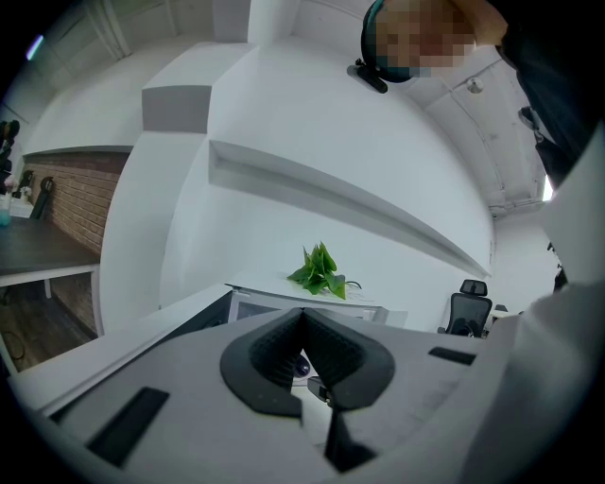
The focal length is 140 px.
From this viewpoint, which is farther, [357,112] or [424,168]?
[424,168]

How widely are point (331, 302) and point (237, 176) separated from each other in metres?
0.716

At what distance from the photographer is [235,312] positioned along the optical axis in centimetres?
23.4

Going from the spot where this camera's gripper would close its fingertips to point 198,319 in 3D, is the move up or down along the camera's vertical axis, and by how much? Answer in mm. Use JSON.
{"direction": "down", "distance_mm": 33}

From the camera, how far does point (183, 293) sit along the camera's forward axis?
575 mm

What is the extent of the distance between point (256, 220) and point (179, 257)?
1.302 ft

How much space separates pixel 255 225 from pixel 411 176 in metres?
1.014

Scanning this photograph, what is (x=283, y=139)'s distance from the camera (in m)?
0.560

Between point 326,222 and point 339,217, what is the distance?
0.290ft

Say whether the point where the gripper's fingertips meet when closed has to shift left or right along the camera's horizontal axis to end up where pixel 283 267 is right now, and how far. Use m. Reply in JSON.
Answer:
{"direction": "left", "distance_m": 0.107}

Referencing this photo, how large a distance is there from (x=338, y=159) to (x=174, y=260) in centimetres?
86.4

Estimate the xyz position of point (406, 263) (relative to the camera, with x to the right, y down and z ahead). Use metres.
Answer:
(0.777, 0.171, 0.929)

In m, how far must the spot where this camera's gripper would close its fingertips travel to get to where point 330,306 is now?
0.191

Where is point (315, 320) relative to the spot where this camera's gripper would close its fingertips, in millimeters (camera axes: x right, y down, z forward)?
(1, 1, -21)

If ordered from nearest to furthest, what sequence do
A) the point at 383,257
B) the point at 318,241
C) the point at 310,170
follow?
1. the point at 310,170
2. the point at 318,241
3. the point at 383,257

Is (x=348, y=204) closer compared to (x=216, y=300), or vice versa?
(x=216, y=300)

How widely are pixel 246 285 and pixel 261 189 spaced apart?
0.569m

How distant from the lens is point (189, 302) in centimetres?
13.2

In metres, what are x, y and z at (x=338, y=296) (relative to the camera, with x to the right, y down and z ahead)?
(0.084, 0.130, 0.313)

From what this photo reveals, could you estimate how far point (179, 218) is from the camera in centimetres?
45.5

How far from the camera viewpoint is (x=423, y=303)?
99.3 centimetres

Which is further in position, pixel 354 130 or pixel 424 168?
pixel 424 168

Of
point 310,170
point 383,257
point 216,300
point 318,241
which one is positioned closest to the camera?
point 216,300

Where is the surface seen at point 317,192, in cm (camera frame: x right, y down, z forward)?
(8.0, -26.7, 76.2)

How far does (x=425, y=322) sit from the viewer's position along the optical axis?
1018 millimetres

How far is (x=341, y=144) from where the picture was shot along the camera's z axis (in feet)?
2.064

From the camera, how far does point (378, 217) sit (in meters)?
0.867
